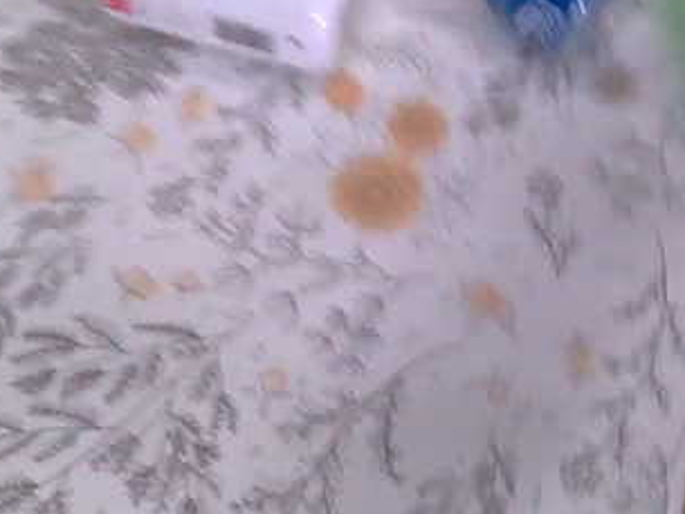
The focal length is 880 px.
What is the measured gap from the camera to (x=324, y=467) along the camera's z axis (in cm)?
33.0

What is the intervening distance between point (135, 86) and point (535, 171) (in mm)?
184

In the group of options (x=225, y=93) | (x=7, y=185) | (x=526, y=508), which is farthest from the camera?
(x=225, y=93)

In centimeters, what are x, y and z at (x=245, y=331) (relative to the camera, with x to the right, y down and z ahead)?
(-3.8, 3.0, 35.4)

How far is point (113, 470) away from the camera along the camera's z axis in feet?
1.070

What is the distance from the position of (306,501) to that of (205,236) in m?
0.118

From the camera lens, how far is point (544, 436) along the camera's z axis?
0.341 metres

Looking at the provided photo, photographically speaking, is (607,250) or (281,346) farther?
(607,250)

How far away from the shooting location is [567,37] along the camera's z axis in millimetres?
405

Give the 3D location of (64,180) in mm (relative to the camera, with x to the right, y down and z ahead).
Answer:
(-115, -31, 379)

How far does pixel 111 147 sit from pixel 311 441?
15.5 cm

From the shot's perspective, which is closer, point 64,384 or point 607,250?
point 64,384

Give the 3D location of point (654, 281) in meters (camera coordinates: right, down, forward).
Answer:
(0.139, 0.011, 0.376)

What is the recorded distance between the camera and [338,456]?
1.092 ft

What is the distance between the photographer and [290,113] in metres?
0.403

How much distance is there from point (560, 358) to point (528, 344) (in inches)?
0.56

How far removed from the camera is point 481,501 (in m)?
0.328

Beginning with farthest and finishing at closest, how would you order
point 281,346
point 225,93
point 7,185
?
point 225,93, point 7,185, point 281,346

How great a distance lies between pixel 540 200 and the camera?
391mm

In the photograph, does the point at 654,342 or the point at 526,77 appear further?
the point at 526,77

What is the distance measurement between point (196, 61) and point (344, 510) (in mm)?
214

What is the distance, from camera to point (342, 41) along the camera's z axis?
424mm

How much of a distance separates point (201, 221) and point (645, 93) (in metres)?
0.225
